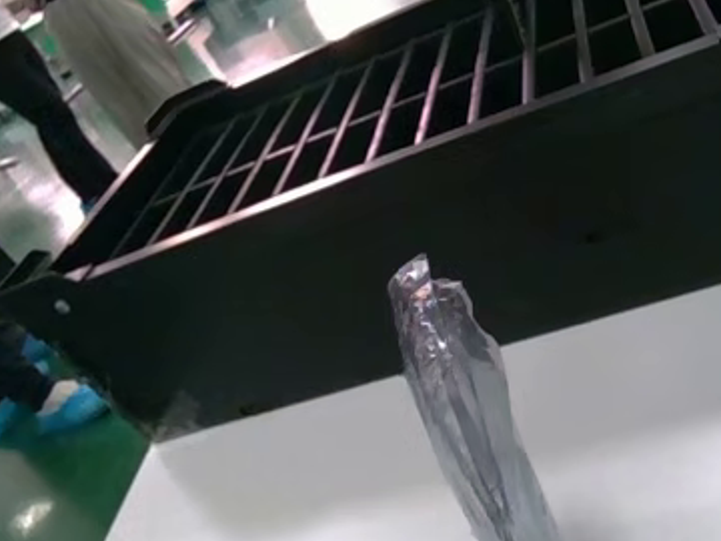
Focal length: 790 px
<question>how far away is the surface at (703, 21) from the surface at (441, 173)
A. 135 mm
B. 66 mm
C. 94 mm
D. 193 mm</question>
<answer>D. 193 mm</answer>
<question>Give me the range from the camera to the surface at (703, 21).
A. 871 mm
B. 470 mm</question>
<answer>B. 470 mm</answer>
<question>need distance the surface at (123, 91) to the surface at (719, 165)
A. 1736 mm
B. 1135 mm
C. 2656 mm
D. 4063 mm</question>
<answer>C. 2656 mm</answer>
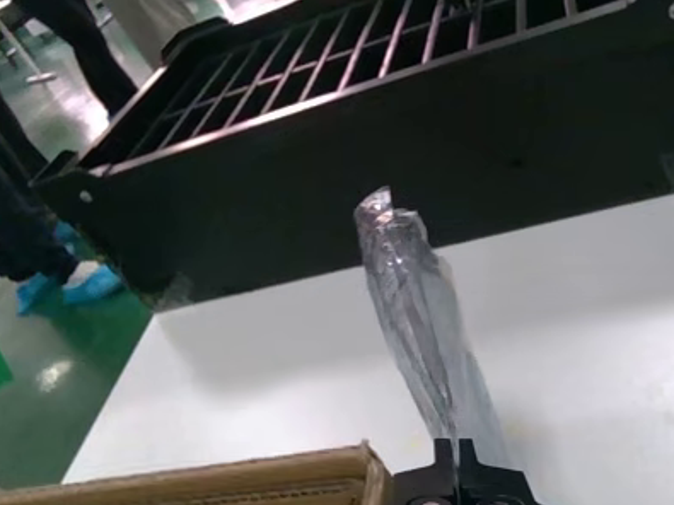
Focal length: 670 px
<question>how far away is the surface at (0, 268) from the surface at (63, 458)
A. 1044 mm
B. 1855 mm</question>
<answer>A. 1044 mm</answer>
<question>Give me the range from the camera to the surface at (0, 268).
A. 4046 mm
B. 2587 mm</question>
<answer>B. 2587 mm</answer>
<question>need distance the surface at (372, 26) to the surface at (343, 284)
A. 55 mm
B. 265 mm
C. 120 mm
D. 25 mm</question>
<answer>B. 265 mm</answer>
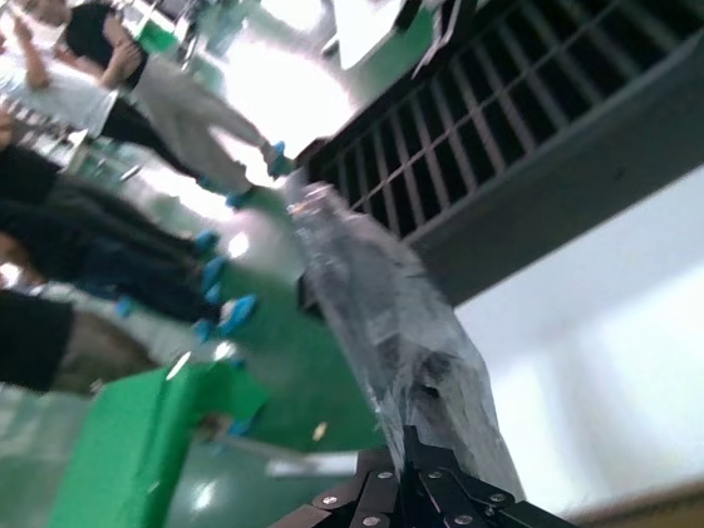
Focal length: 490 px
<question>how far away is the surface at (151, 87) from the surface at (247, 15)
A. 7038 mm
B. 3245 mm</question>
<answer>B. 3245 mm</answer>
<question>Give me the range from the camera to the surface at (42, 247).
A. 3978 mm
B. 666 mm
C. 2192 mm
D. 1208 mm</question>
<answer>C. 2192 mm</answer>
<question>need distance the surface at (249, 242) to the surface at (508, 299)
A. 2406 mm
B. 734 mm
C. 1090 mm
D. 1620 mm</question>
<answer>A. 2406 mm</answer>
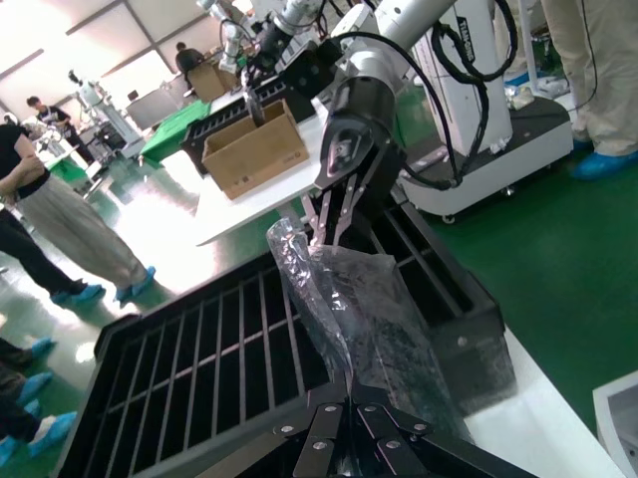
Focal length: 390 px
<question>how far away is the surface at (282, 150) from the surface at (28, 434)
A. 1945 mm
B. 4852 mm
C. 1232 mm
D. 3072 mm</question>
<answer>A. 1945 mm</answer>
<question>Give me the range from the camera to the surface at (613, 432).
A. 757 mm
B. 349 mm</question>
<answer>A. 757 mm</answer>
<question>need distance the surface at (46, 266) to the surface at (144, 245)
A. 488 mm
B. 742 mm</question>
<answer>B. 742 mm</answer>
